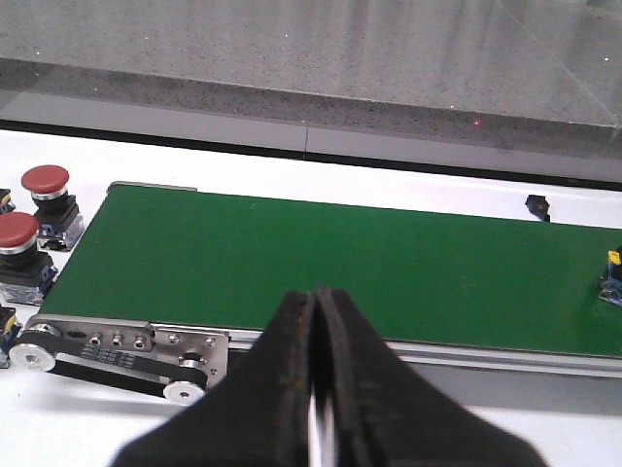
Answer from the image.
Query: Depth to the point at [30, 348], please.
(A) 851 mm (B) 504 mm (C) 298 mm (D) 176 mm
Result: (C) 298 mm
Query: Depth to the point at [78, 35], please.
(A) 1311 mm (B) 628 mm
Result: (B) 628 mm
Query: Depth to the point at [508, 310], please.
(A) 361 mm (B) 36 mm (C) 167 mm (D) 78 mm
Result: (A) 361 mm
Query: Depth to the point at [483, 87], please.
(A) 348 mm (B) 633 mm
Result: (B) 633 mm
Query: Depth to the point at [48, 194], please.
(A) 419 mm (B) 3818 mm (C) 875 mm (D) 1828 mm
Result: (A) 419 mm
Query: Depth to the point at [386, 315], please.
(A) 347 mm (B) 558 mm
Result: (A) 347 mm
